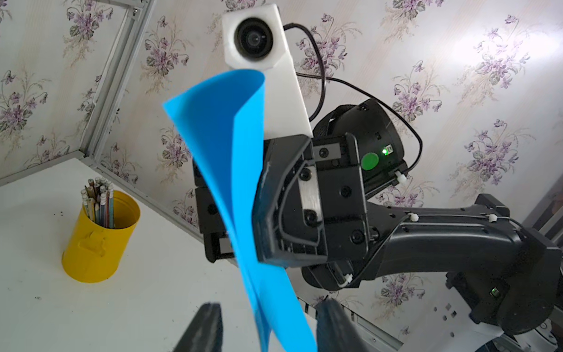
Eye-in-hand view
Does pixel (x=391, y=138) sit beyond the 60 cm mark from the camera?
no
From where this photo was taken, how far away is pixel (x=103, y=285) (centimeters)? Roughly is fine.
55 cm
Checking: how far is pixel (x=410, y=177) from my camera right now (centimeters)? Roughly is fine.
78 cm
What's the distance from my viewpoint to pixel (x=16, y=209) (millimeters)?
568 mm
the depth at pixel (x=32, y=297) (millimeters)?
479 mm
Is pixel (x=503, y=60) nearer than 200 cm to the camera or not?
yes
